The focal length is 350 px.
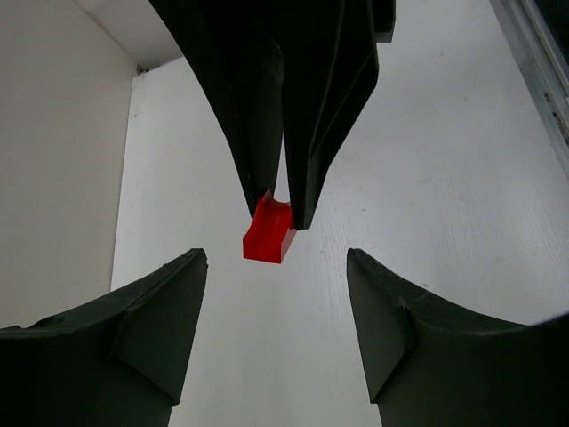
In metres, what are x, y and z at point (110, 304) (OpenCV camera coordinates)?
(-0.045, 0.022, 0.088)

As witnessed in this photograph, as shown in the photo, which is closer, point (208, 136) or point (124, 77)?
point (208, 136)

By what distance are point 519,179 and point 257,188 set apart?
1.347 feet

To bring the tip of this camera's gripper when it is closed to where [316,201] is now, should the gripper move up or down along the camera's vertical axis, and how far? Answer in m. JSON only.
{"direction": "up", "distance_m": 0.024}

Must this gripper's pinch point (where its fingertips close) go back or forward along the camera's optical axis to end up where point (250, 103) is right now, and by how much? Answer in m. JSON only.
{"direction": "back", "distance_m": 0.021}

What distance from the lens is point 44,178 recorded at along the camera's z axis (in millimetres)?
530

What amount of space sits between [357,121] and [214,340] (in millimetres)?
393

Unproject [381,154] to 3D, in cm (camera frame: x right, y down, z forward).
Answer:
(13.8, -9.3, 50.4)

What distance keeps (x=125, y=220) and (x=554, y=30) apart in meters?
0.730

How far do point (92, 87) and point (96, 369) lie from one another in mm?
739

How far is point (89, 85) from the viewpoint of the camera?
65.8 centimetres

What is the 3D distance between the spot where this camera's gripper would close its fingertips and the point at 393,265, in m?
0.334

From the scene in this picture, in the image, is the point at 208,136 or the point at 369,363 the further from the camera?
the point at 208,136

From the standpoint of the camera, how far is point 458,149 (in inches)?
18.35

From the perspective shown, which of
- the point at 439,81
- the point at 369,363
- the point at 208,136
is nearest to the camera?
the point at 369,363

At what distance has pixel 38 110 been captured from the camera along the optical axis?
54.6cm

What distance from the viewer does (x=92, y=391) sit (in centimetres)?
6.7

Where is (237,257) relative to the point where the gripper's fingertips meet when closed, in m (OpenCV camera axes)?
(-0.070, 0.044, 0.387)

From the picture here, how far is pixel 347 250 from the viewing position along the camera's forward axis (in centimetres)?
47.7

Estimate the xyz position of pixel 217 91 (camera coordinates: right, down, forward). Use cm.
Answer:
(-2.5, -4.5, 12.3)

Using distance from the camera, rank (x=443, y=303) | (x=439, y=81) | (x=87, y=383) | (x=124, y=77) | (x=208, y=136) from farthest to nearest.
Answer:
(x=124, y=77), (x=208, y=136), (x=439, y=81), (x=443, y=303), (x=87, y=383)

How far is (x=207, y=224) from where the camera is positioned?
0.578 metres

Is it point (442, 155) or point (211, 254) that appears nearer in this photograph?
point (442, 155)

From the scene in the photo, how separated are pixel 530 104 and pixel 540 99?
0.53 inches

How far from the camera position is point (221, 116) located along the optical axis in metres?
0.131

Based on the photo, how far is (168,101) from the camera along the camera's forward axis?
2.354 ft

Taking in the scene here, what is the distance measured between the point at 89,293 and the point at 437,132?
1.942ft
